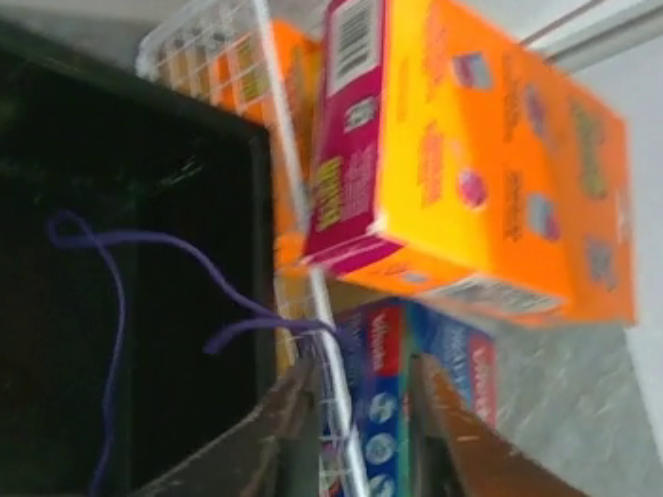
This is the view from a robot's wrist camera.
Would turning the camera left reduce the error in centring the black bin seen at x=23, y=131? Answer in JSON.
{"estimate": "yes"}

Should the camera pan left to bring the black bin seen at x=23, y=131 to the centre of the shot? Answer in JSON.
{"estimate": "yes"}

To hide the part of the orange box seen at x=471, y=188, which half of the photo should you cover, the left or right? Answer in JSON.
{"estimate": "right"}

